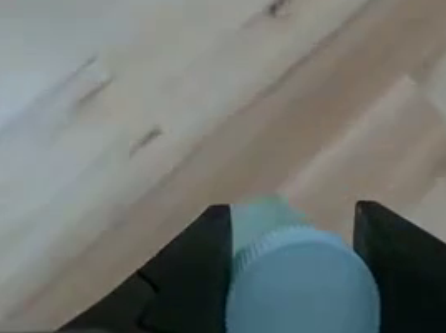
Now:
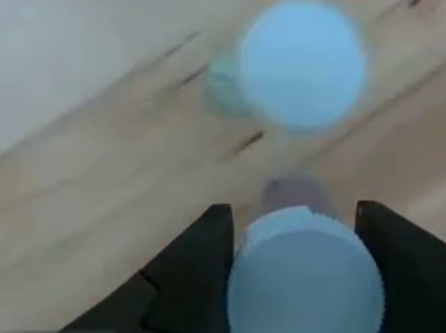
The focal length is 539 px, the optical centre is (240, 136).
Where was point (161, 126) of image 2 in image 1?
[74, 133]
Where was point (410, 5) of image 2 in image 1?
[269, 13]
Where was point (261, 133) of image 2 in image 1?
[157, 130]
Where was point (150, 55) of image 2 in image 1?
[58, 78]
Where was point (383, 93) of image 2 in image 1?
[257, 86]
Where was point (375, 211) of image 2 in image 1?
on the gripper
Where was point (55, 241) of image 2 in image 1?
out of view
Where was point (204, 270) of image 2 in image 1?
on the gripper
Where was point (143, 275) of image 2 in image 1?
on the gripper
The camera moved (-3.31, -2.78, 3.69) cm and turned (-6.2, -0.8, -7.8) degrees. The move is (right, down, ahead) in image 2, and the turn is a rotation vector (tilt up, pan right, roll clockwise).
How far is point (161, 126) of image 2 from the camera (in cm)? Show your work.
Match in image 1: (74, 133)
Lens distortion: small
Corrected for the turn = (74, 133) rotated by (6.2, 0.8, 7.8) degrees = (87, 53)
Disparity in x = 87 − 161 = -74 px
Pixels from centre = 87 − 240 = -153 px
Depth = (focal length × move right − pixels from centre × move ahead) ÷ disparity = (539 × (-3.31) − (-153) × 3.69) ÷ (-74) = (-1784.09 − (-564.57)) ÷ (-74) = -1219.52 ÷ (-74) = 16.5 cm
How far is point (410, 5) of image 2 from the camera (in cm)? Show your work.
Match in image 1: (269, 13)
Lens distortion: small
Corrected for the turn = (269, 13) rotated by (6.2, 0.8, 7.8) degrees = (299, -44)
Disparity in x = 299 − 410 = -111 px
Pixels from centre = 299 − 240 = 59 px
Depth = (focal length × move right − pixels from centre × move ahead) ÷ disparity = (539 × (-3.31) − 59 × 3.69) ÷ (-111) = (-1784.09 − 217.71) ÷ (-111) = -2001.8 ÷ (-111) = 18.0 cm
